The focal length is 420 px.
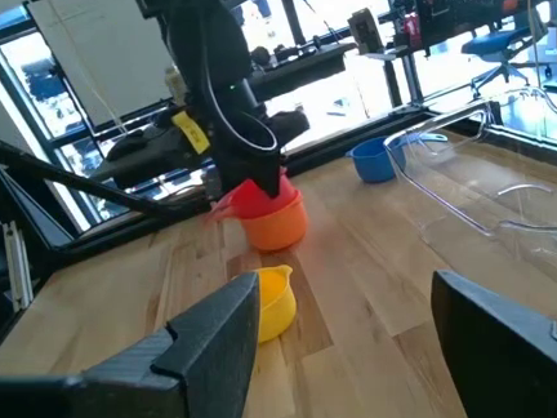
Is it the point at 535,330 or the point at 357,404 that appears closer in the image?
the point at 535,330

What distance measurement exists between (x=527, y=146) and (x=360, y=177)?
236 millimetres

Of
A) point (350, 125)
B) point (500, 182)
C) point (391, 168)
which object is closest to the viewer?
point (500, 182)

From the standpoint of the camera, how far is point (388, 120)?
0.799 meters

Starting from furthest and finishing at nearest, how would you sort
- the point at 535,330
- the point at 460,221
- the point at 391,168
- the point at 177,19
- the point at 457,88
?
1. the point at 457,88
2. the point at 391,168
3. the point at 460,221
4. the point at 177,19
5. the point at 535,330

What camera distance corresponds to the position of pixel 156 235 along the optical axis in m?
0.741

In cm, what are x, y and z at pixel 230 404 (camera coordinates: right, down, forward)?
(-0.9, 3.7, 8.0)

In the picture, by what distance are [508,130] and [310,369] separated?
452mm

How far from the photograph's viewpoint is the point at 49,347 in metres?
0.518

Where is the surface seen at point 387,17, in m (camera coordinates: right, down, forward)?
(0.771, -1.349, 2.917)

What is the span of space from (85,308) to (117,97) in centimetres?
322.6

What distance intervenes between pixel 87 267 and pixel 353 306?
524mm

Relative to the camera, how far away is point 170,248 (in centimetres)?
66.9

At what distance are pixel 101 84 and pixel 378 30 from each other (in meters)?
2.176

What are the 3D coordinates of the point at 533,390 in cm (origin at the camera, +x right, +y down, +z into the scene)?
(4.1, 2.9, 6.3)

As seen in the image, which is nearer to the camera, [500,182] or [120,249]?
[500,182]

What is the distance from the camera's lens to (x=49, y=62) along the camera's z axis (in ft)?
11.378

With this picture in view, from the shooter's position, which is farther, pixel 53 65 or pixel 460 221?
pixel 53 65

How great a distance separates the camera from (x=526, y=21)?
9.601ft

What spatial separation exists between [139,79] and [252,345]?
3.640 m

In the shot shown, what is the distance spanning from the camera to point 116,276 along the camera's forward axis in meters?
0.644

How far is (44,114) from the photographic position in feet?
11.808

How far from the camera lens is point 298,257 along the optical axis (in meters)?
0.497
